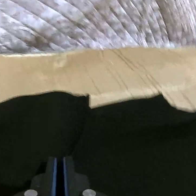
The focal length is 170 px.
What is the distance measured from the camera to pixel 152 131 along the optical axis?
0.643 feet

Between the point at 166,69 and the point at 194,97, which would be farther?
the point at 166,69

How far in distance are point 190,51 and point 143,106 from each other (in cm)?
34.0

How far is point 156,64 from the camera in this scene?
33.7cm

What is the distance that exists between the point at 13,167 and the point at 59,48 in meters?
0.331

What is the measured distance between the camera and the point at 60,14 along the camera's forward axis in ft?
1.124

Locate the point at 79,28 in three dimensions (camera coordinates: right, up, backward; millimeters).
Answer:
(-37, 176, -390)

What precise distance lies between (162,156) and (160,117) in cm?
5.7

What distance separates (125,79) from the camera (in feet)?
0.903

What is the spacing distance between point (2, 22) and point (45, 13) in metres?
0.101

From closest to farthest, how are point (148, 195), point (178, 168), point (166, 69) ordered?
1. point (148, 195)
2. point (178, 168)
3. point (166, 69)

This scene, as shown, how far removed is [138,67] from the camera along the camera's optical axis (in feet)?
1.033

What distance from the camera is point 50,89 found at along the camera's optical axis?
0.231 m

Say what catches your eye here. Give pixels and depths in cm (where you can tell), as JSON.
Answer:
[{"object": "black cloth", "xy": [169, 148], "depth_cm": 18.5}, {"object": "pants", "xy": [21, 123]}]

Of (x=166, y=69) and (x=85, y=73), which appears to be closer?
(x=85, y=73)

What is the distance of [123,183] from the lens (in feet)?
0.448

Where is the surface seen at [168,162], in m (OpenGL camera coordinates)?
(0.085, -0.069, -0.170)

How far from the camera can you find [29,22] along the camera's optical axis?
33.0 centimetres
